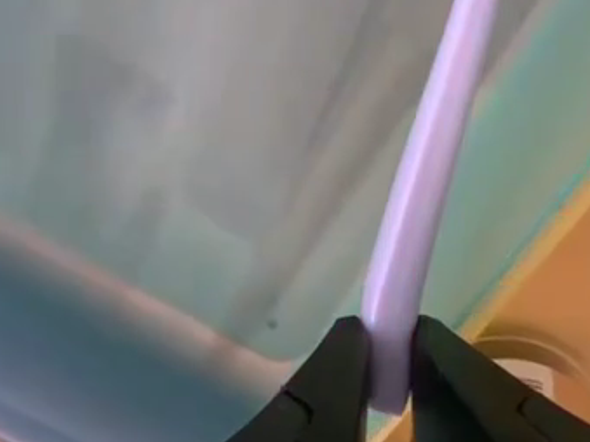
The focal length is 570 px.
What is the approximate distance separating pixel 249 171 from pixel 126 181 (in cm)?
4.4

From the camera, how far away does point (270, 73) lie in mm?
159

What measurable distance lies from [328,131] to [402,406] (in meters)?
0.086

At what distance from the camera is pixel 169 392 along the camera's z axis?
0.209m

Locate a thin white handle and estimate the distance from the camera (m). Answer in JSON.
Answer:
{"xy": [423, 220], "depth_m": 0.102}

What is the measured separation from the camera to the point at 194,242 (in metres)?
0.195

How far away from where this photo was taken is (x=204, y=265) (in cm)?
19.8

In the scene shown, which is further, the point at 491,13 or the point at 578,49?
the point at 578,49

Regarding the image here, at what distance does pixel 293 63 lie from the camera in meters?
0.156

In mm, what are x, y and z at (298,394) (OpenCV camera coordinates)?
(1, 22, 72)

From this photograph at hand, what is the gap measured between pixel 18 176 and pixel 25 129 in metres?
0.019

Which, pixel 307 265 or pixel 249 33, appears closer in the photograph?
pixel 249 33

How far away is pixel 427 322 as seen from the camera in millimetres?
100

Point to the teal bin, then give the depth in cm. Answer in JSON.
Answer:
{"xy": [72, 133], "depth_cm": 18.8}

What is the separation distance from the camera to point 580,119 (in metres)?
0.140

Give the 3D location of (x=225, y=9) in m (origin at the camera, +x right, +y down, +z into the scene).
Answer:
(-0.018, -0.057, 0.155)

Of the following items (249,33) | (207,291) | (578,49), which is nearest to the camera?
(578,49)

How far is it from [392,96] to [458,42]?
5.2cm

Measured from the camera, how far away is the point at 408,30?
0.143 meters
